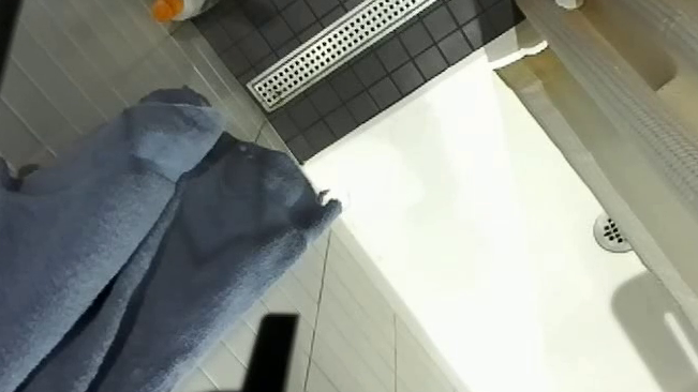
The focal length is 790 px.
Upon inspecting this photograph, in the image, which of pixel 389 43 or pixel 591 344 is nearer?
pixel 389 43

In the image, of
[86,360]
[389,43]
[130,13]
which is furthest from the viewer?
[389,43]

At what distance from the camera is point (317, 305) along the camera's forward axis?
127.4cm

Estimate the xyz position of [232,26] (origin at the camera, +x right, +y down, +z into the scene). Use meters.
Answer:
(-0.216, -0.313, 1.503)

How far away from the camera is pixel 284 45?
1.51m

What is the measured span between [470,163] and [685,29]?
0.71 meters

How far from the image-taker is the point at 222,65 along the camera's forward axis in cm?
153.4

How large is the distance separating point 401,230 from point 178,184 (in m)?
0.89

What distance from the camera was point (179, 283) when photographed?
689mm

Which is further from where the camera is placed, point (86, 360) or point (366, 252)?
point (366, 252)

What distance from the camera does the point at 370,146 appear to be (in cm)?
158.2

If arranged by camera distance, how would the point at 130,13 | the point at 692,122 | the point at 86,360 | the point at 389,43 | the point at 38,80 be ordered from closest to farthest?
1. the point at 86,360
2. the point at 692,122
3. the point at 38,80
4. the point at 130,13
5. the point at 389,43

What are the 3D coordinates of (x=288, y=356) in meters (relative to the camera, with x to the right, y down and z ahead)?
(-0.010, 0.028, 0.135)

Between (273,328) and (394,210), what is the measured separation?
4.884 feet

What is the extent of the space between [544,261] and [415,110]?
16.77 inches

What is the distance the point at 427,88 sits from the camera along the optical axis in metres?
1.52

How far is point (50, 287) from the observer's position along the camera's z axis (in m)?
0.56

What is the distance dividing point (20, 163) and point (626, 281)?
4.117ft

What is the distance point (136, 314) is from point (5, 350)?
14.6 cm

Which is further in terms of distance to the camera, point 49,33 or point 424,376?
point 424,376

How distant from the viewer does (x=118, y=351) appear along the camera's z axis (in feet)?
1.95

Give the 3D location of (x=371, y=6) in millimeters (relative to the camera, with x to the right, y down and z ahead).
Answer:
(42, -345, 1476)

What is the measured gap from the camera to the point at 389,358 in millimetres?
1442
